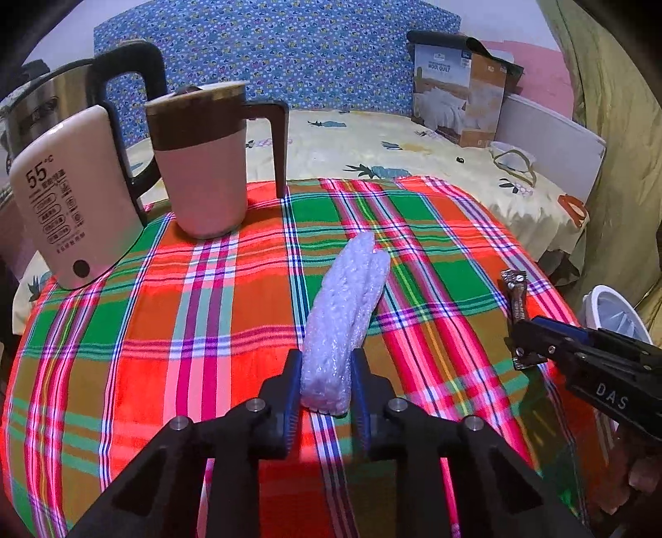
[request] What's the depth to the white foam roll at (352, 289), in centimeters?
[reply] 13.7
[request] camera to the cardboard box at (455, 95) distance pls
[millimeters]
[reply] 791
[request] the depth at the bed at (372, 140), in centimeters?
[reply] 74.9
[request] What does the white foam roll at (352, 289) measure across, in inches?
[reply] 1.3
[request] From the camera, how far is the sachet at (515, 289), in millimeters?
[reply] 171
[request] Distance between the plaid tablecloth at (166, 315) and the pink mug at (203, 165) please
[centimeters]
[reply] 11.5
